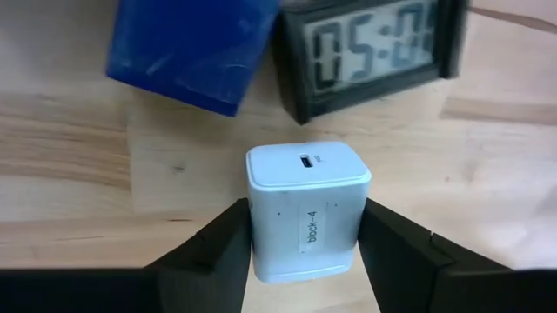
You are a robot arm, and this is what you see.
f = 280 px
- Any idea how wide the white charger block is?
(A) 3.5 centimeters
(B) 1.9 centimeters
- A
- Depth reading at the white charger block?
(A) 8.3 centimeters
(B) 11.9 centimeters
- A
